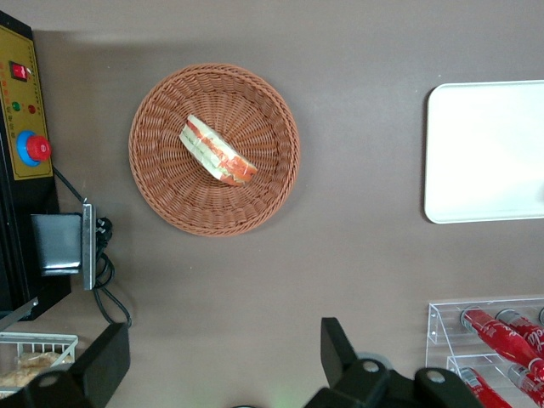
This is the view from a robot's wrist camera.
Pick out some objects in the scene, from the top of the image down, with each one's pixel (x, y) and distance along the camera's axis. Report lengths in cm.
- round wicker basket: [251, 116], 60.5 cm
- white rectangular tray: [485, 140], 63.2 cm
- black yellow control box: [27, 186], 53.0 cm
- red soda bottle: [525, 334], 60.1 cm
- red soda bottle: [499, 337], 58.8 cm
- white plastic basket: [56, 337], 65.7 cm
- clear plastic bin: [450, 346], 69.0 cm
- packaged bread: [27, 359], 65.2 cm
- packaged bread: [20, 377], 62.7 cm

